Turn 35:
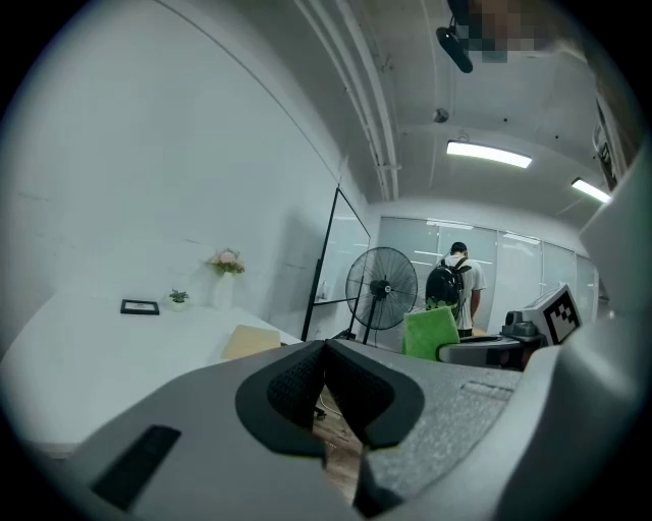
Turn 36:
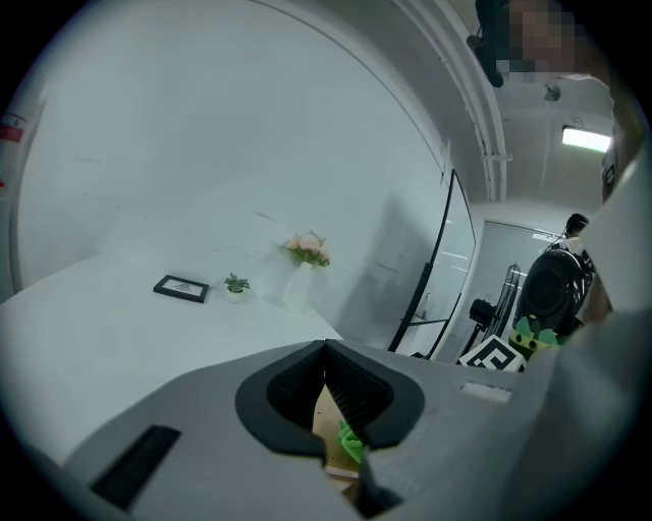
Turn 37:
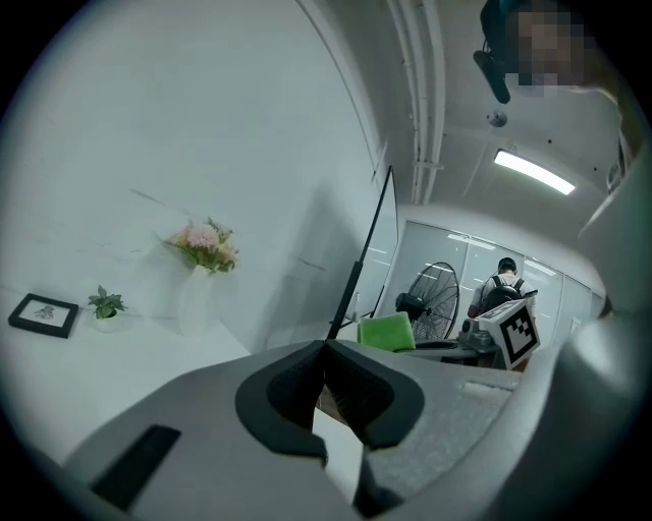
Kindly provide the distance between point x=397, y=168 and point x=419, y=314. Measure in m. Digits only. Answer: 2.67
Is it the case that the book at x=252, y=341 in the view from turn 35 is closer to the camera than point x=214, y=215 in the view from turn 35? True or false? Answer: true
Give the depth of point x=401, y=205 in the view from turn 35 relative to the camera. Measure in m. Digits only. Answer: 2.97
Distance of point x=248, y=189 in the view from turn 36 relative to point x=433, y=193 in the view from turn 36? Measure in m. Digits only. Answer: 1.49
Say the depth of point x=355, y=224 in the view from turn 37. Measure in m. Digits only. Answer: 1.36
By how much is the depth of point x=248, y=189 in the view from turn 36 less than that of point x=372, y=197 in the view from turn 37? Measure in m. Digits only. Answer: 1.12
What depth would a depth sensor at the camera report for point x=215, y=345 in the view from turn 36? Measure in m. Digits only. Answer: 0.26
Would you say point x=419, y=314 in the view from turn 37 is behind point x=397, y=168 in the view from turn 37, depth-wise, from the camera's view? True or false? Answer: false
